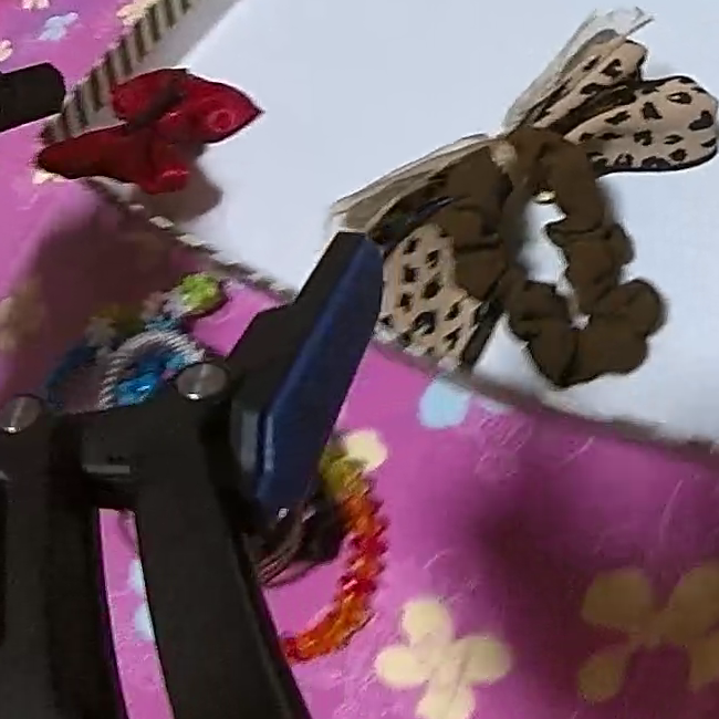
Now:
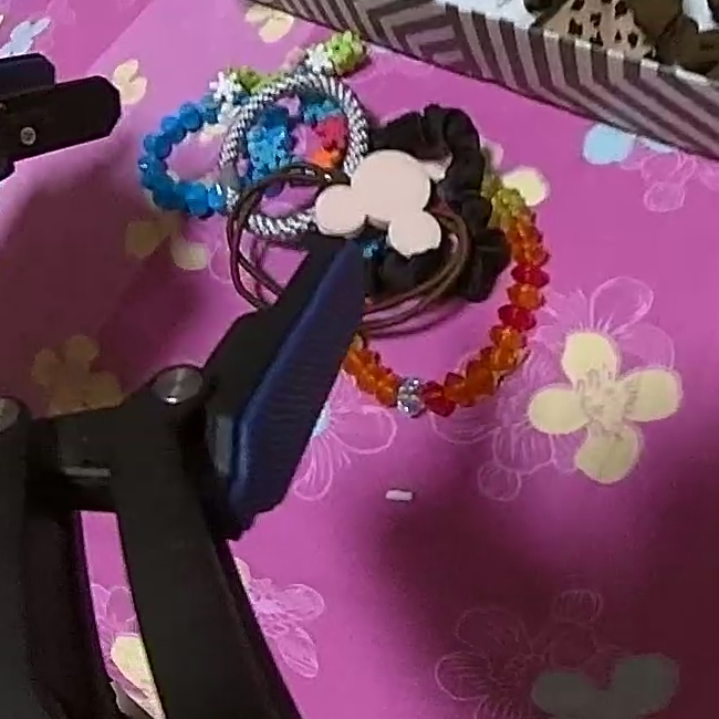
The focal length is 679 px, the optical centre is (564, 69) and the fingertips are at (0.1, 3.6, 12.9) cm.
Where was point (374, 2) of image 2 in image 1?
[210, 259]
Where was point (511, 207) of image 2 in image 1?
[349, 477]
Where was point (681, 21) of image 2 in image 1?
[508, 277]
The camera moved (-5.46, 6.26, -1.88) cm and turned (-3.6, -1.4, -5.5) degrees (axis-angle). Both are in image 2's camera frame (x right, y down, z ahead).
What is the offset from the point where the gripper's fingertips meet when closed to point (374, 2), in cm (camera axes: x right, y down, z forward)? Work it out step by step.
In image 1: (210, 259)
Lens distortion: too large to triangulate
Depth by eye ≈ 22.7 cm
Right of the camera ≈ -6.5 cm
Down from the camera ≈ -2.3 cm
Offset = (right, down, depth) − fingertips = (-6.5, -2.3, 22.7) − (0.1, 3.6, 12.9) = (-6.6, -5.9, 9.8) cm
Between the fingers? no
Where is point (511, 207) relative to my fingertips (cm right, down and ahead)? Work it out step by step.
In image 1: (349, 477)
Lens distortion: too large to triangulate
Depth by eye ≈ 19.2 cm
Right of the camera = (x − centre x) × depth ÷ focal length = (511 − 564) × 19.2 ÷ 679 = -1.5 cm
Down from the camera = (y − centre y) × depth ÷ focal length = (207 − 69) × 19.2 ÷ 679 = 3.9 cm
Offset = (right, down, depth) − fingertips = (-1.5, 3.9, 19.2) − (0.1, 3.6, 12.9) = (-1.6, 0.3, 6.3) cm
Between the fingers? no
